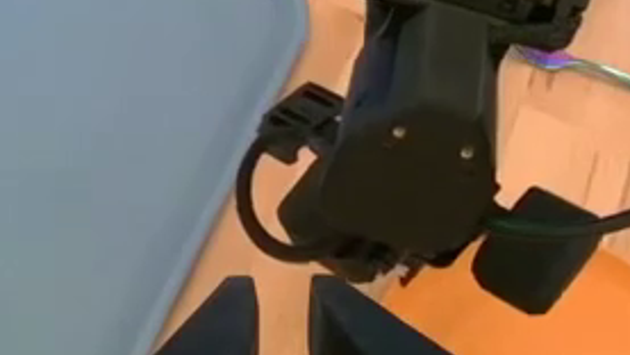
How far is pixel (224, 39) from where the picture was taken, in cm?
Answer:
Roughly 59.4 centimeters from the viewpoint.
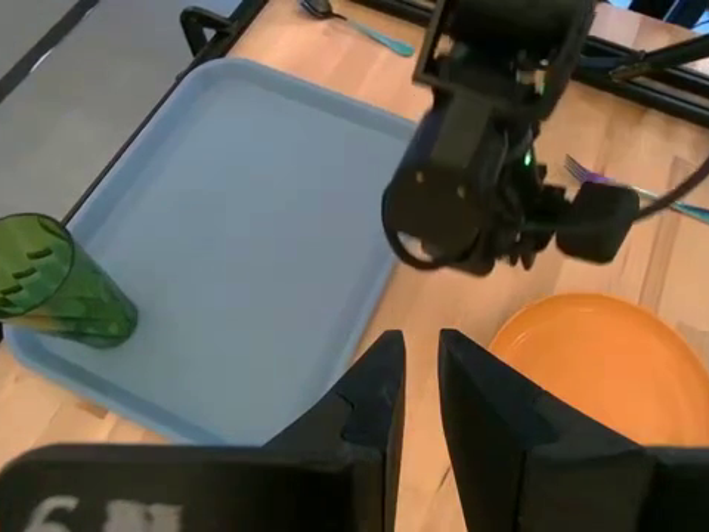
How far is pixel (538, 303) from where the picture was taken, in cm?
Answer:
Roughly 50.3 centimeters from the viewpoint.
